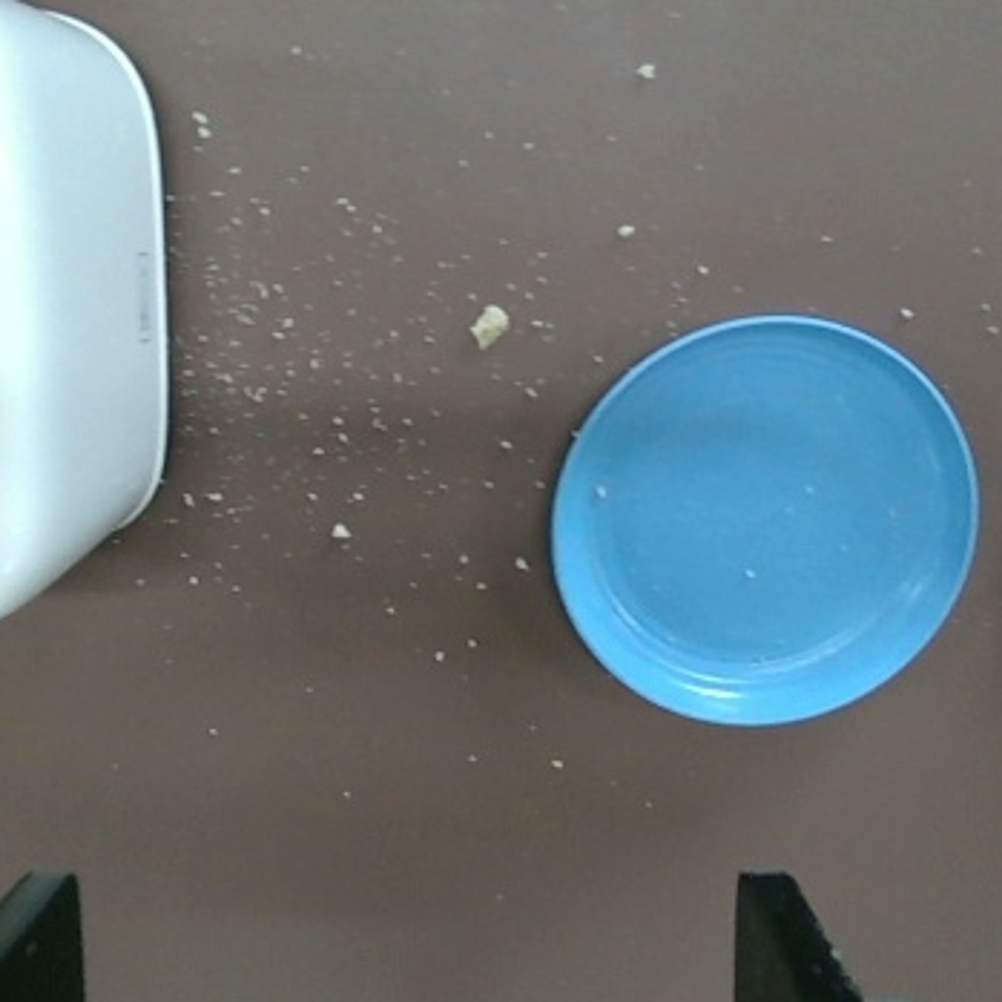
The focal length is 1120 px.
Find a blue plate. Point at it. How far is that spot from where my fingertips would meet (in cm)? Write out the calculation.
Where the fingertips would meet: pixel (413, 898), depth ≈ 16.4 cm
Blue plate: pixel (765, 523), depth ≈ 53.2 cm
Ahead = object depth − fingertip depth = 53.2 − 16.4 = 36.8 cm
Right of the fingertips ≈ 14.5 cm
Down from the fingertips ≈ -4.0 cm
Straight-line distance = √(ahead² + right² + down²) = √(36.8² + 14.5² + (-4.0)²) = 39.8 cm
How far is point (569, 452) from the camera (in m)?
0.529
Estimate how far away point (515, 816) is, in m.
0.575
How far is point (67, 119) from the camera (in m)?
0.379
